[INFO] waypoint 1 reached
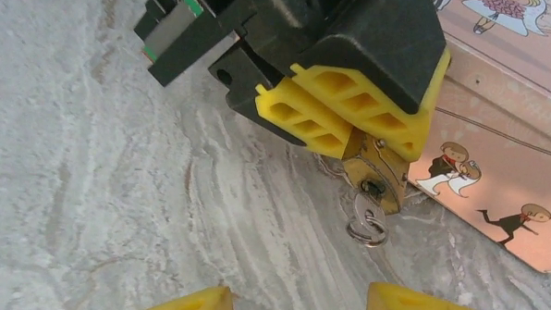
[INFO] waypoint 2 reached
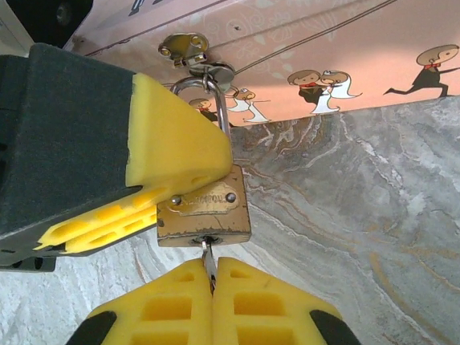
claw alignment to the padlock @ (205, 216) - Left 0.1 in, up 0.5 in.
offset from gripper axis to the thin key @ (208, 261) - Left 0.1 in, up 0.3 in.
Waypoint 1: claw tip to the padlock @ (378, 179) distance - 2.2 in.
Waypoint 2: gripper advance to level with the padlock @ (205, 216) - 0.5 in.
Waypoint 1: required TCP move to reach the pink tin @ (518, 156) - Right 4.1 in, up 0.1 in, forward 3.4 in.
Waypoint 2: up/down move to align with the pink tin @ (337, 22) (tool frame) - Up 2.7 in.
